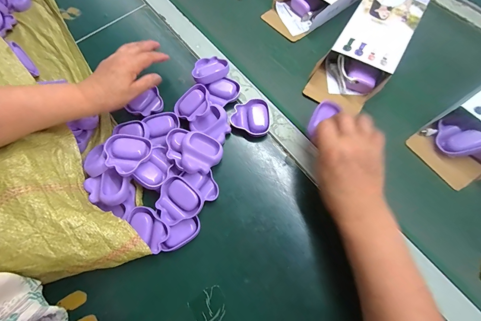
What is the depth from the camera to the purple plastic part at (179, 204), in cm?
34.9
